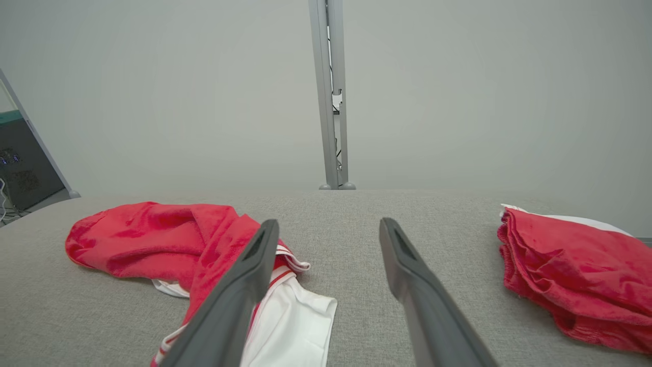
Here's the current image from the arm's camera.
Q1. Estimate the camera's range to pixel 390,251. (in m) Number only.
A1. 0.091

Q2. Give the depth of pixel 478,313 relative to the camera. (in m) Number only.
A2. 0.215

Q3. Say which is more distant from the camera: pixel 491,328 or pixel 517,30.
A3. pixel 517,30

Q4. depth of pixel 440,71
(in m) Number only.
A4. 0.582

